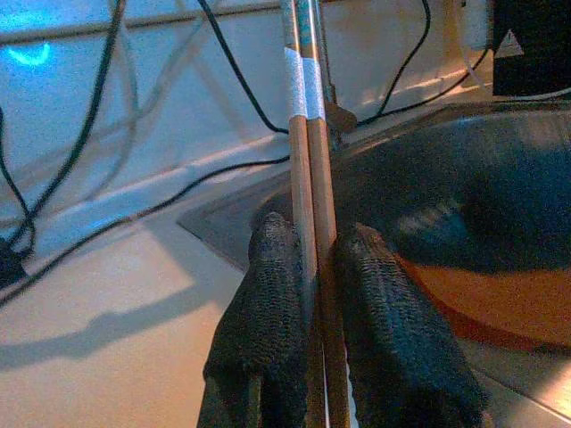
Who's farther from the camera here, point <77, 371> or point <272, 220>? Use a full sentence.
=> Comparing point <272, 220> and point <77, 371>, the more distant object is point <77, 371>.
What distance separates point <558, 107> from the camera, in centimetres? Use a full sentence.
=> In this image, the depth of point <558, 107> is roughly 49.0 centimetres.
How far into the scene is point <363, 80>, counting from the camera, in centimetres? Use a full sentence.
=> The scene depth at point <363, 80> is 59.1 centimetres.
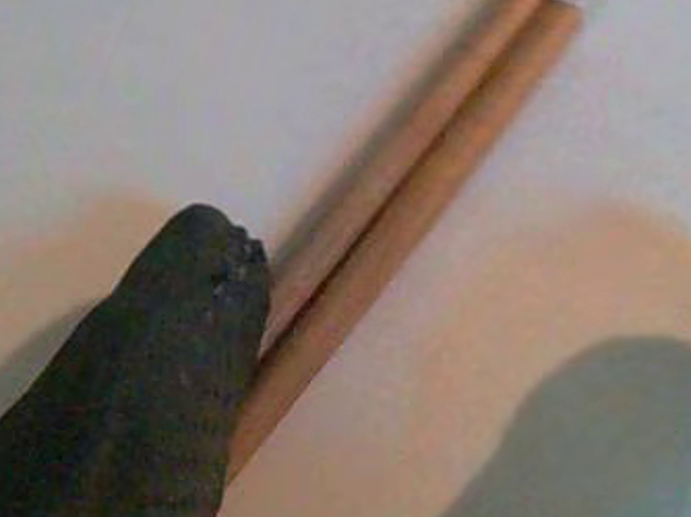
Who's farther from the camera here, point <447, 416> or point <191, 476>? Use a full sentence.
=> Comparing point <191, 476> and point <447, 416>, the more distant object is point <447, 416>.
What distance separates the chopsticks at <452, 139> from the camera, in centimetres? Use a full sentence.
=> In this image, the depth of the chopsticks at <452, 139> is roughly 12.0 centimetres.
How far into the scene is point <538, 464>, counting from the camera, in centimetres? Use a full sentence.
=> The scene depth at point <538, 464> is 10.6 centimetres.
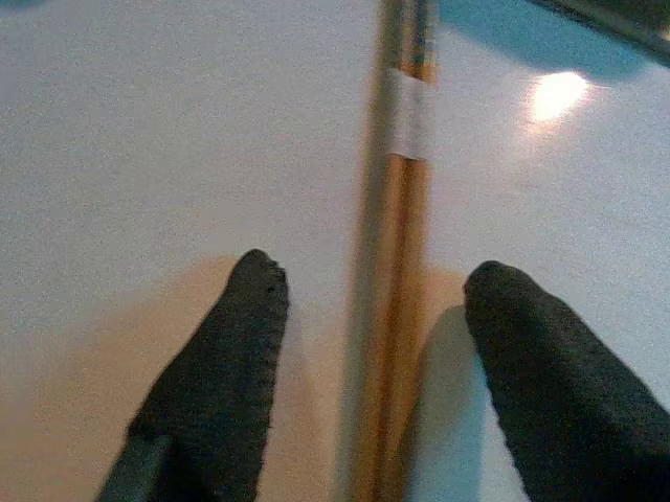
Who's farther from the camera here, the sticks at <392, 261> or point <267, 71>? Use a full sentence.
=> Comparing point <267, 71> and the sticks at <392, 261>, the more distant object is point <267, 71>.
What distance separates point <622, 328> from the camera, in centimetres? Use a full sentence.
=> In this image, the depth of point <622, 328> is roughly 11.4 centimetres.
How far into the scene is point <258, 347>, counting from the camera, in centimetres? Use a full sentence.
=> The scene depth at point <258, 347> is 7.5 centimetres.
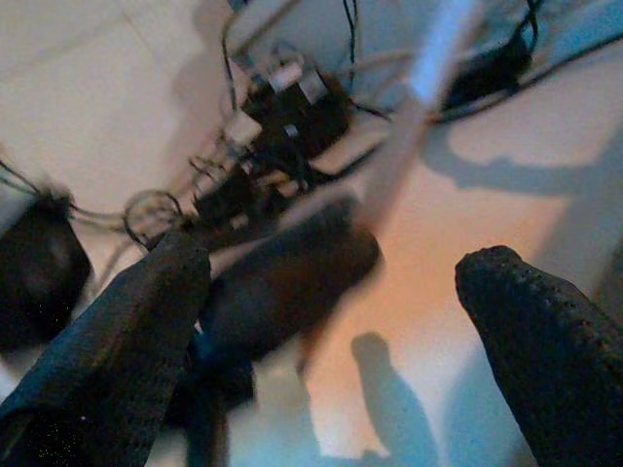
Who's farther from the camera here, point <602, 421> or point <437, 383>? Use a full sentence.
=> Comparing point <437, 383> and point <602, 421>, the more distant object is point <437, 383>.
What distance separates point <558, 163> from the camera, in centimetres? Use a full sentence.
=> In this image, the depth of point <558, 163> is roughly 24.3 centimetres.
How far into the scene is point <143, 25>, counting from the camera, in centimetres? Use a full sentence.
=> The scene depth at point <143, 25> is 65.9 centimetres.
